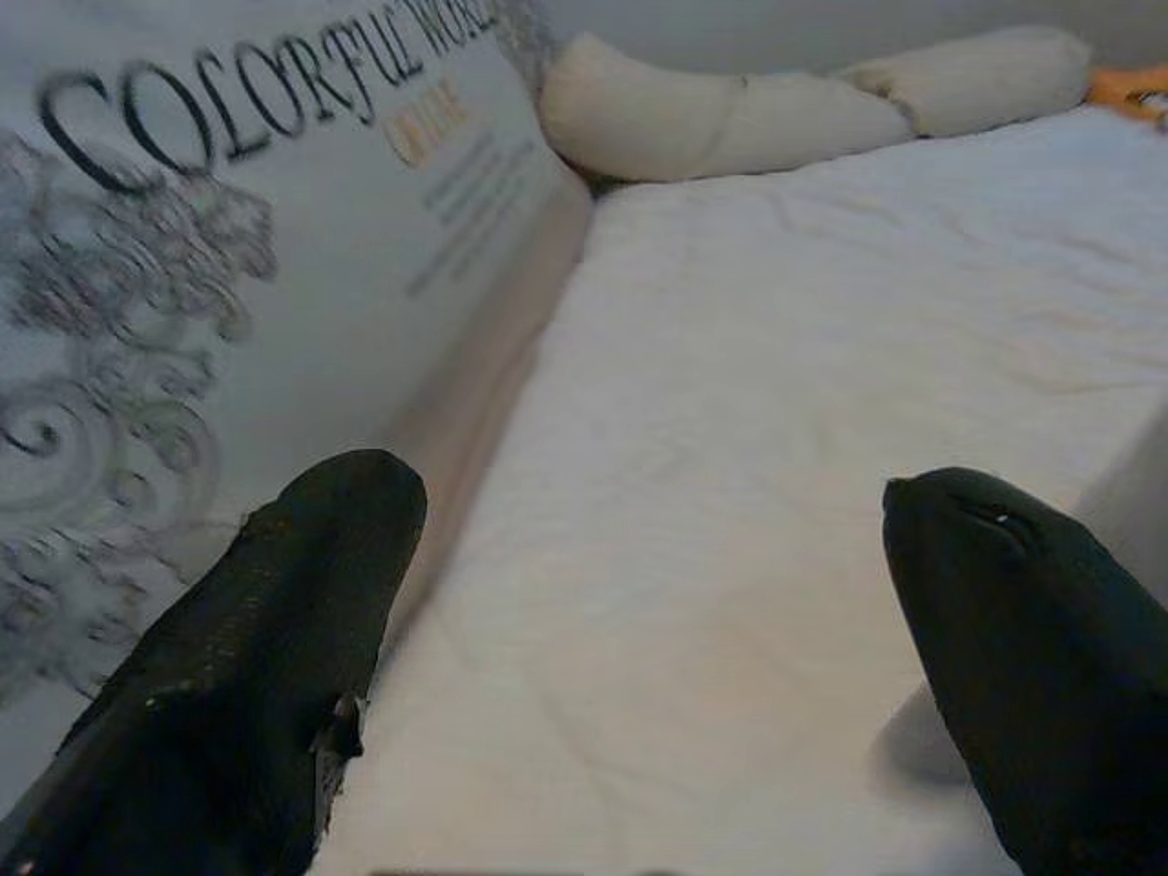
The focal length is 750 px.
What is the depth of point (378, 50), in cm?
59.6
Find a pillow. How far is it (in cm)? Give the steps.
Position in the image: (1015, 73)
Opposite edges: (895, 102), (1091, 56)
Span in the image = √((1091 - 895)² + (102 - 56)²) = 201 px
True span ≈ 26.5 cm
Depth = focal length × true span / span in the image = 750 × 26.5 / 201 = 98.9 cm
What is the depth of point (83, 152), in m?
0.331
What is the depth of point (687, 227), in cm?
89.4
